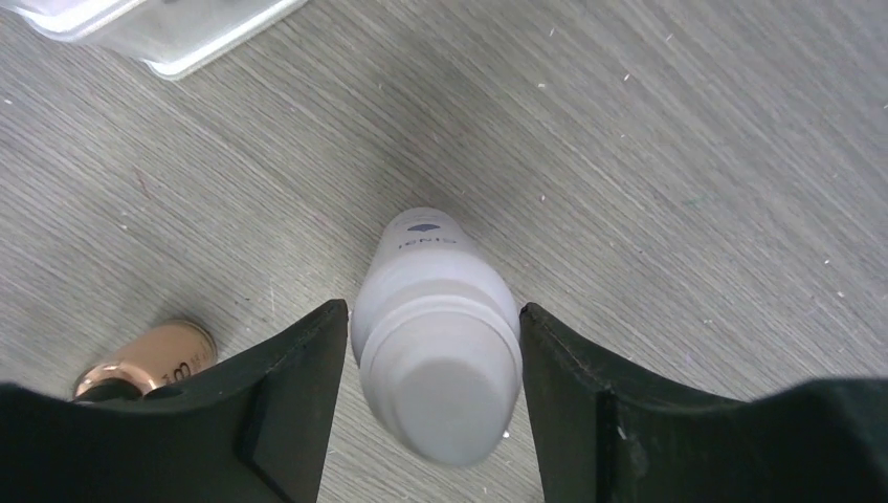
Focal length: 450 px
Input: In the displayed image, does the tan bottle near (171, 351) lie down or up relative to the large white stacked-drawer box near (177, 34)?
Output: down
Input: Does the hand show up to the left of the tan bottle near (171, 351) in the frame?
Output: no
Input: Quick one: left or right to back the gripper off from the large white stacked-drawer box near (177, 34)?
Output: right
